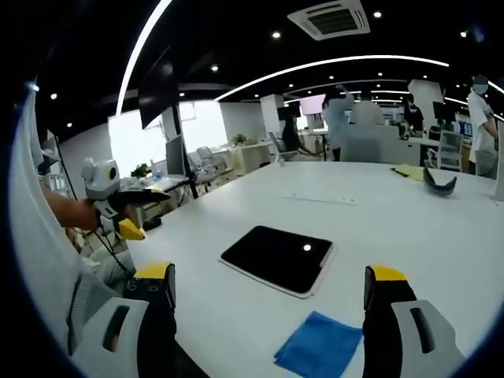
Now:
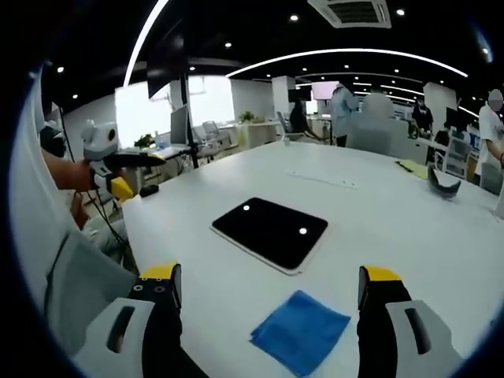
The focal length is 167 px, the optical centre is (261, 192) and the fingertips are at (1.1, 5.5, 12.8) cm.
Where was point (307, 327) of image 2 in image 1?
[325, 344]
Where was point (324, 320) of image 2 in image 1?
[340, 335]
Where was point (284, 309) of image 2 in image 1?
[302, 330]
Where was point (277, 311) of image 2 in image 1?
[296, 333]
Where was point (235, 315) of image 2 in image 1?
[256, 341]
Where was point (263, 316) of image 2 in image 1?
[283, 340]
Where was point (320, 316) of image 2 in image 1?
[336, 332]
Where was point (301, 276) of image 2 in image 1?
[314, 298]
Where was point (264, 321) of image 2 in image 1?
[285, 344]
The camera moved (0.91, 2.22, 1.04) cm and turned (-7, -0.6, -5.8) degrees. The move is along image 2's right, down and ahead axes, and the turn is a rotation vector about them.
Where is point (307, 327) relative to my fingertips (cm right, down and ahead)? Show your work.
Match in image 1: (325, 344)
Lens distortion: too large to triangulate
Depth ≈ 14.9 cm
Right of the camera ≈ 5.6 cm
Down from the camera ≈ 16.7 cm
Offset = (right, down, depth) − fingertips = (5.6, 16.7, 14.9) − (1.1, 5.5, 12.8) = (4.5, 11.2, 2.1) cm
Between the fingers? no
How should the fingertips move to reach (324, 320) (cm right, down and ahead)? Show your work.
Match in image 1: (340, 335)
Lens distortion: too large to triangulate
Depth ≈ 15.4 cm
Right of the camera ≈ 8.0 cm
Down from the camera ≈ 16.3 cm
Offset = (right, down, depth) − fingertips = (8.0, 16.3, 15.4) − (1.1, 5.5, 12.8) = (6.9, 10.8, 2.6) cm
Between the fingers? no
